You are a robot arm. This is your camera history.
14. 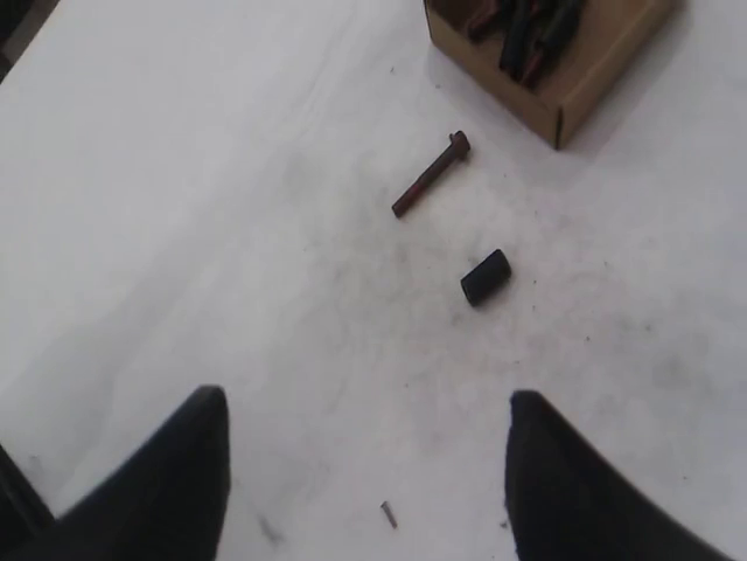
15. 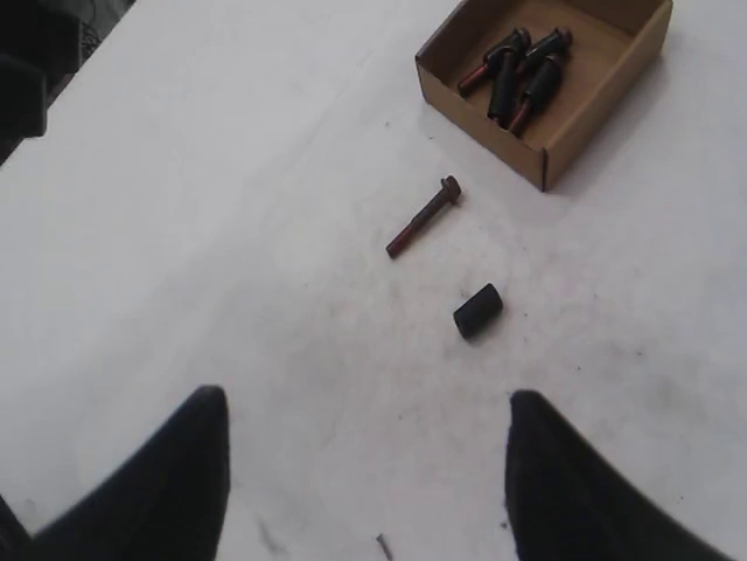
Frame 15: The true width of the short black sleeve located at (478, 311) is 19 millimeters.
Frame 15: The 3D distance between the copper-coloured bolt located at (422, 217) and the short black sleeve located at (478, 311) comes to 86 millimeters.
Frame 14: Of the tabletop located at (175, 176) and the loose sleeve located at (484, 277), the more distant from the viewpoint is the tabletop.
